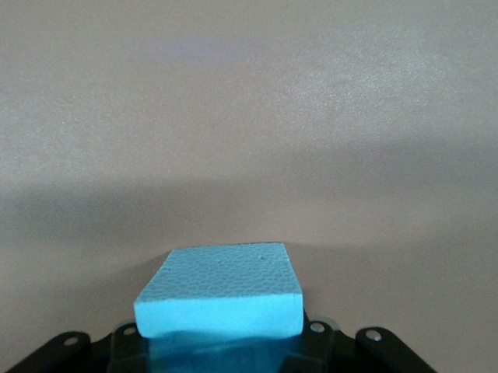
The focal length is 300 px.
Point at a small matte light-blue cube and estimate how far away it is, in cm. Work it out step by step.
Position in the image: (221, 289)
Edge pixels: (140, 292), (301, 290)
Span in the image = √((301 − 140)² + (292 − 290)²) = 161 px
True span ≈ 5.7 cm
Distance = focal length × true span / span in the image = 300 × 5.7 / 161 = 10.6 cm
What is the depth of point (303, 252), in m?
0.163
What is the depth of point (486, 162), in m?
0.162
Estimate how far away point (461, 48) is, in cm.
15.4
